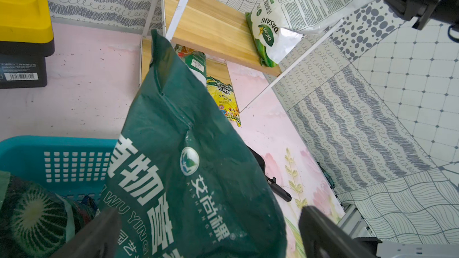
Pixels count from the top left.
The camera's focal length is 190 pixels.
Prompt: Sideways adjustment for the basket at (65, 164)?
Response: left by 21.5 cm

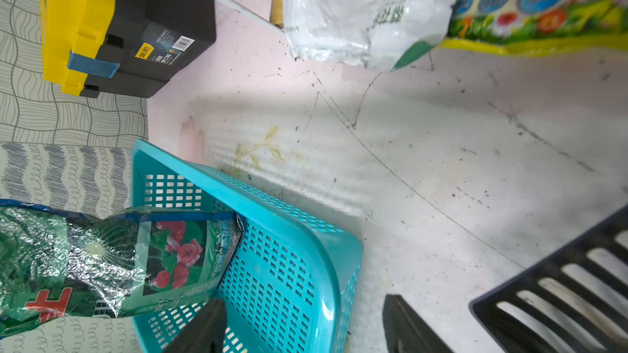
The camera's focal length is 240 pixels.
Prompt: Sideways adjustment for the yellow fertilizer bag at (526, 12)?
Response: right by 8.6 cm

